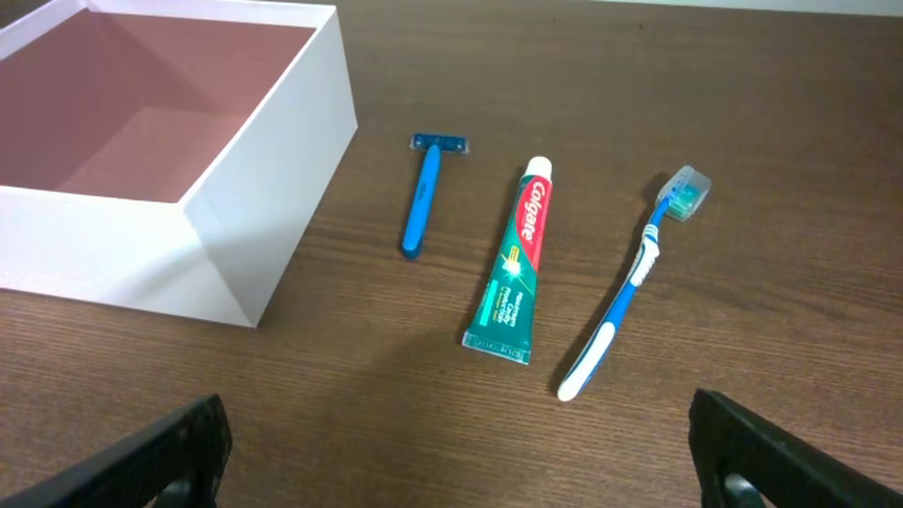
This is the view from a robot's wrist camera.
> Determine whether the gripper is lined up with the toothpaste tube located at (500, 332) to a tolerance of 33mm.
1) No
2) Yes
1) No
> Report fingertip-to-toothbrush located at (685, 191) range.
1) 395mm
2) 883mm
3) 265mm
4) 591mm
3) 265mm
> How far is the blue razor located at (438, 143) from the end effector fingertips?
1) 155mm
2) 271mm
2) 271mm
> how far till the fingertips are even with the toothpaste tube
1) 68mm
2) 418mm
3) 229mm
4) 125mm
4) 125mm
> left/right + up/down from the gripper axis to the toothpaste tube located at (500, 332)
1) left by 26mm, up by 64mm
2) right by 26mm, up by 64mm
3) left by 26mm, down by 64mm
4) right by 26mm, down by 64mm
4) right by 26mm, down by 64mm
